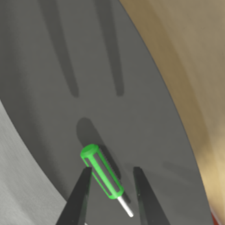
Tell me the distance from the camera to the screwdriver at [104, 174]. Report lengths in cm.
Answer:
17.2
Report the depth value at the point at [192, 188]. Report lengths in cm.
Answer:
20.7
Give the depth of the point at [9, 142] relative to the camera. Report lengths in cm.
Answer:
18.4
